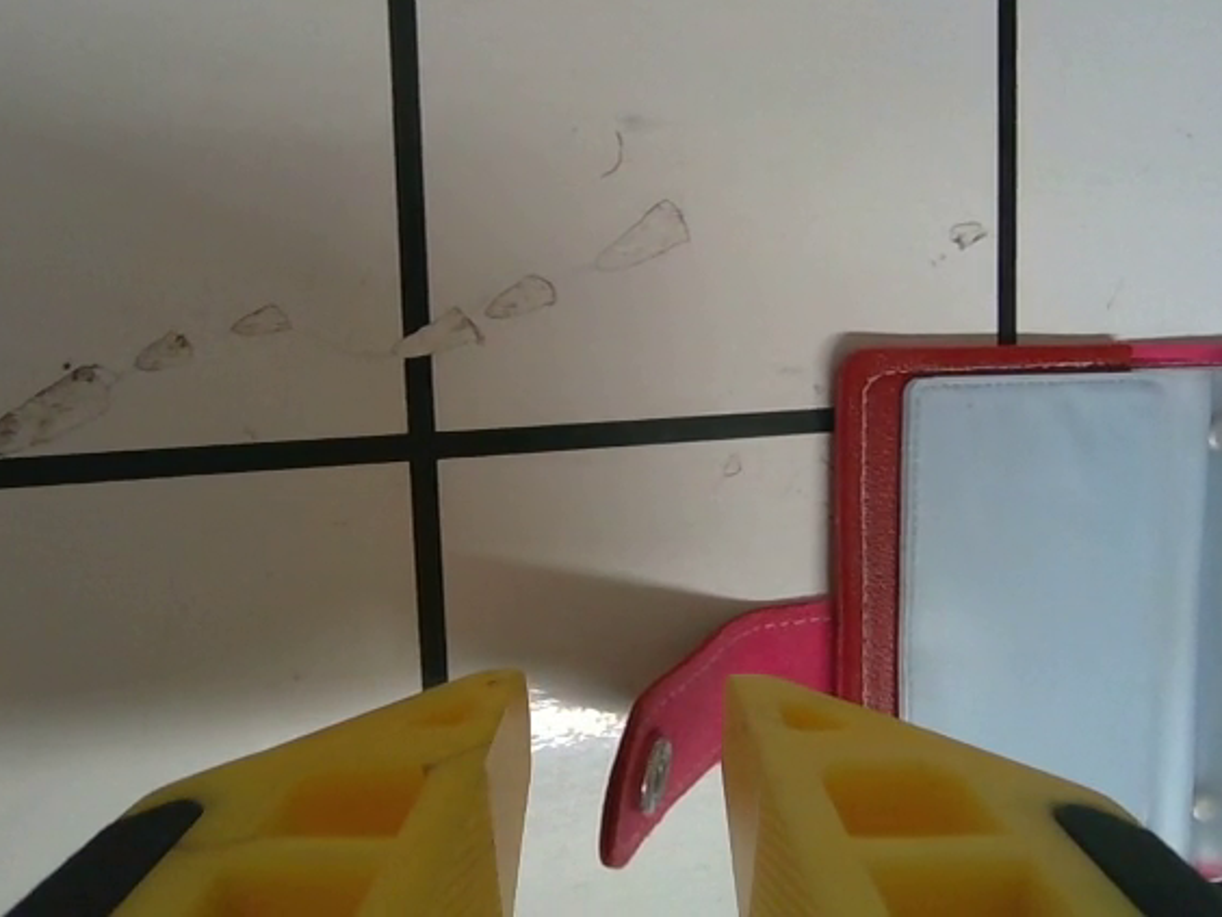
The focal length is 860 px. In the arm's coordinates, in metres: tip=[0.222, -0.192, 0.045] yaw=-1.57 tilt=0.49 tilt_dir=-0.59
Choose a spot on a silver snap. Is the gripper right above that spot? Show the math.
Silver snap: pixel (657, 764)
Going straight down, the gripper lands at: (551, 612)
Error right in the image ≈ 0.015 m
Error up in the image ≈ -0.023 m
Image right, in the arm's axes = (cos(yaw), sin(yaw)) = (cos(-1.57), sin(-1.57)) = (0.001, -1.000)
Image up, in the arm's axes = (-sin(yaw), cos(yaw)) = (1.000, 0.001)
Move = error right × image right + error up × image up = 0.015 × (0.001, -1.000) + (-0.023) × (1.000, 0.001) = (-0.023, -0.015) m
Target = tip + move = (0.222, -0.192) + (-0.023, -0.015) = (0.199, -0.207) m
Distance to move = √((-0.023)² + (-0.015)²) = 0.027 m
Lined up (within 0.02 m)? 0.027 ≥ 0.02, so no
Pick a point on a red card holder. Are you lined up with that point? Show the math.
Red card holder: pixel (830, 644)
Going straight down, the gripper lands at: (551, 612)
Error right in the image ≈ 0.047 m
Error up in the image ≈ -0.009 m
Image right, in the arm's axes = (cos(yaw), sin(yaw)) = (cos(-1.57), sin(-1.57)) = (0.001, -1.000)
Image up, in the arm's axes = (-sin(yaw), cos(yaw)) = (1.000, 0.001)
Move = error right × image right + error up × image up = 0.047 × (0.001, -1.000) + (-0.009) × (1.000, 0.001) = (-0.009, -0.047) m
Target = tip + move = (0.222, -0.192) + (-0.009, -0.047) = (0.213, -0.239) m
Distance to move = √((-0.009)² + (-0.047)²) = 0.048 m
Lined up (within 0.02 m)? 0.048 ≥ 0.02, so no
